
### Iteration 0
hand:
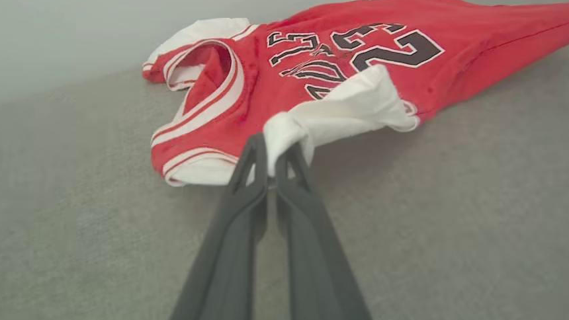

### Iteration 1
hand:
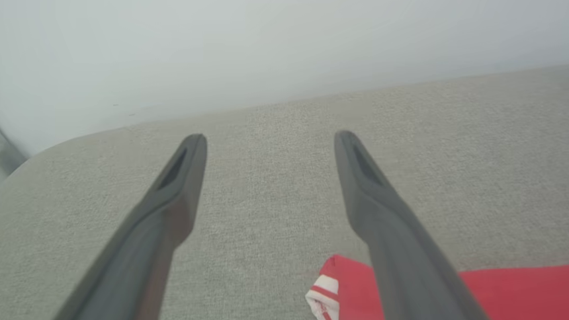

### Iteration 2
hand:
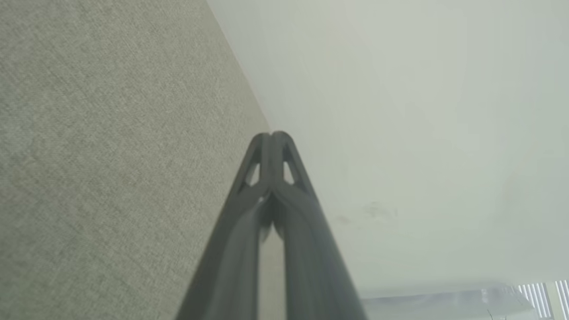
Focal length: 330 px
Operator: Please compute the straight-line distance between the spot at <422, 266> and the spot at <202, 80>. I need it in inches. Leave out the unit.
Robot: 43.0
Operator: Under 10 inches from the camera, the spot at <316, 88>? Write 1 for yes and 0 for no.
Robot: 0
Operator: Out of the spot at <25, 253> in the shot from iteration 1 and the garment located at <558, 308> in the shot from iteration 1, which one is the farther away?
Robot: spot at <25, 253> in the shot from iteration 1
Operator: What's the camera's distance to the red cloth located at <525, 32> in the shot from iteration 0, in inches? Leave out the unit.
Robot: 10.5
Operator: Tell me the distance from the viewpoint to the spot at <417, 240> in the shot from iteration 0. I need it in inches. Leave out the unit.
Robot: 8.6
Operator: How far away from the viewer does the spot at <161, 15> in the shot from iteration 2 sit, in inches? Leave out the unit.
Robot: 9.8
